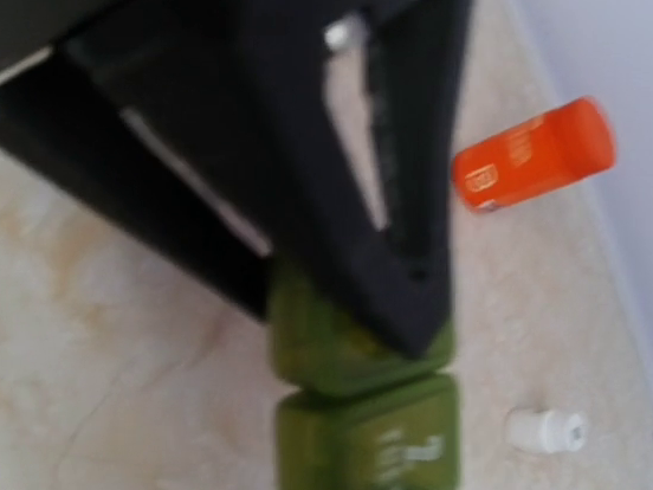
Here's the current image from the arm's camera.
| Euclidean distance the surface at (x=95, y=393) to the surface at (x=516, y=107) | 44 cm |
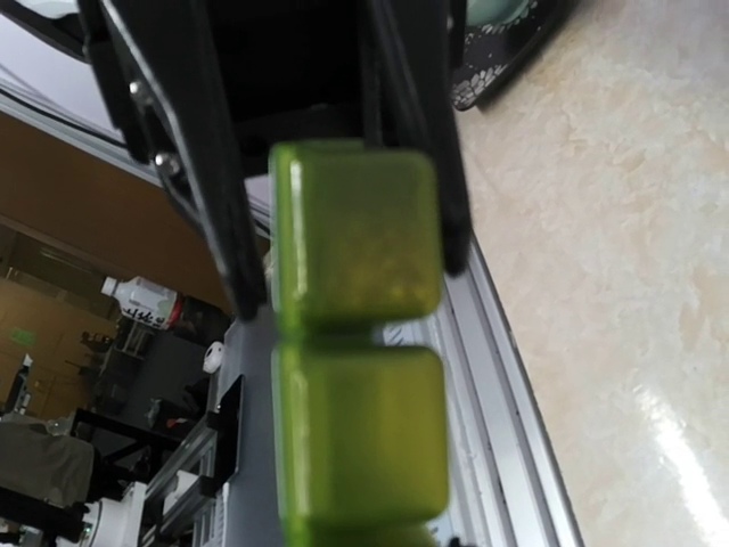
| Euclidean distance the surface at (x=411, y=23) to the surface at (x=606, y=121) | 36 cm |
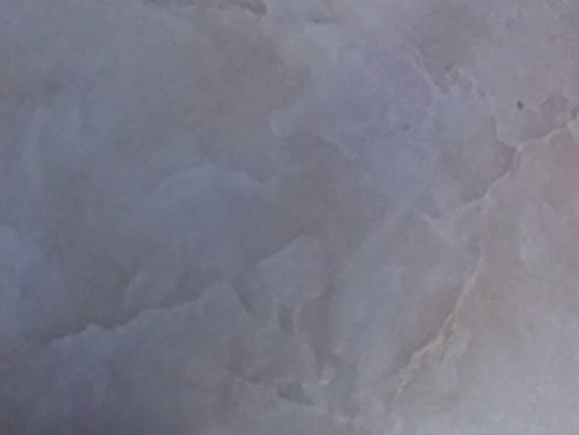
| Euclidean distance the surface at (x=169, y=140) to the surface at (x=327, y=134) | 3 cm |
